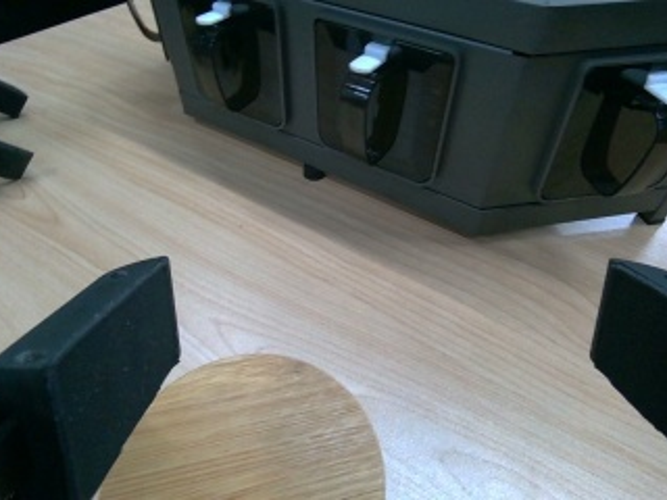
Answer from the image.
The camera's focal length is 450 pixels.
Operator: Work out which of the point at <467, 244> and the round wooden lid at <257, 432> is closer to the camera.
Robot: Pretty sure it's the round wooden lid at <257, 432>.
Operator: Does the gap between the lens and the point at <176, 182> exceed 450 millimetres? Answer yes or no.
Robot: No
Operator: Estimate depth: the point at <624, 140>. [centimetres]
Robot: That's 20.9 centimetres.
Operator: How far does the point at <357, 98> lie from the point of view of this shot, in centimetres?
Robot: The camera is 21.2 centimetres from the point at <357, 98>.
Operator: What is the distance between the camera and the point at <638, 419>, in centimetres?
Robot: The point at <638, 419> sits about 18.8 centimetres away.
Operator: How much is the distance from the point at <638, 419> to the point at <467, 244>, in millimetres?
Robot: About 118 millimetres.
